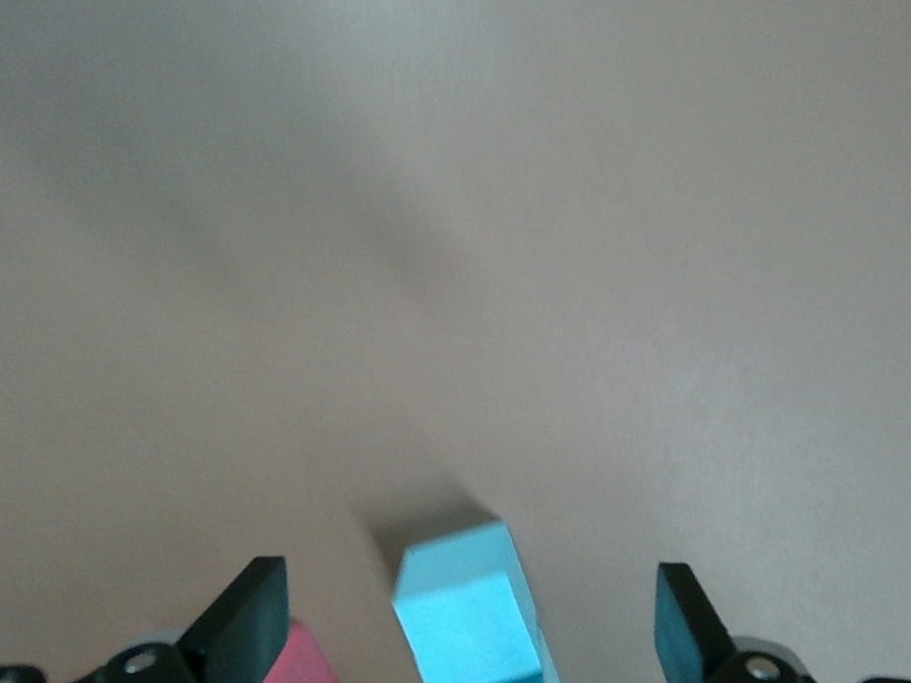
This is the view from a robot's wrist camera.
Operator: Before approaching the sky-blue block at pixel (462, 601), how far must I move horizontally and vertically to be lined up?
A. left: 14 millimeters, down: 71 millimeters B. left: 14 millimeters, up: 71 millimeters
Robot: A.
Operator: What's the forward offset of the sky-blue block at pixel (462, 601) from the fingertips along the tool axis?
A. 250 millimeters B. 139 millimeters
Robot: B.
